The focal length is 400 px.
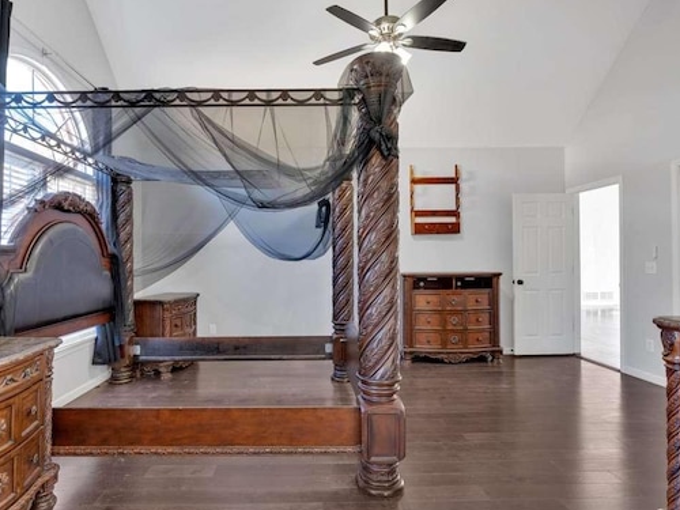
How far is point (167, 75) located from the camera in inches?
165

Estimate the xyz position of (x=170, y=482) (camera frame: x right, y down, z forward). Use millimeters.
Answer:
(-942, 1258, 2094)

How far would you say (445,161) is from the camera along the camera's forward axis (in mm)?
5294

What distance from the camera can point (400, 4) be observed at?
12.8ft

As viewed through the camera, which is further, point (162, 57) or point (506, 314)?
point (506, 314)

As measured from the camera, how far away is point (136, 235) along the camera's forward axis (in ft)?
11.4

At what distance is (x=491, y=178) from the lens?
536 cm

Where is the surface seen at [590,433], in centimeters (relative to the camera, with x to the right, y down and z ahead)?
(171, 123, 289)

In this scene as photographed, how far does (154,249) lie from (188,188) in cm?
67

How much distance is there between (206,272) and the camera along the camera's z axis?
4.91 meters

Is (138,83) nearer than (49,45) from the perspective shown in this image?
No

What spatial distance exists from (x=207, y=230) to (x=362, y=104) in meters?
1.62

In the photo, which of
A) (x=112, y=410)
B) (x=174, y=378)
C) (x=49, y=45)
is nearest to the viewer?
(x=112, y=410)

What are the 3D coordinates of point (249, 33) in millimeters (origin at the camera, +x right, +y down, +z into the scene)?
(-921, -2218, 3972)

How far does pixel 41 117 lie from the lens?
2.12m

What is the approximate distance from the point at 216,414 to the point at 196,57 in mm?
3675

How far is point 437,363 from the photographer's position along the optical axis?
4.70 m

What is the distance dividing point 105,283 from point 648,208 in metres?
5.11

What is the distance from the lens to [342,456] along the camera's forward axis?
247cm

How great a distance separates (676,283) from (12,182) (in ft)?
17.9

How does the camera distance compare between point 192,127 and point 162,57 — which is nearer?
point 192,127

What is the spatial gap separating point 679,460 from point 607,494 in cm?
73

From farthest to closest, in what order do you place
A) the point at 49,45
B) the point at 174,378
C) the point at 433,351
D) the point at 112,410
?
the point at 433,351 → the point at 174,378 → the point at 49,45 → the point at 112,410
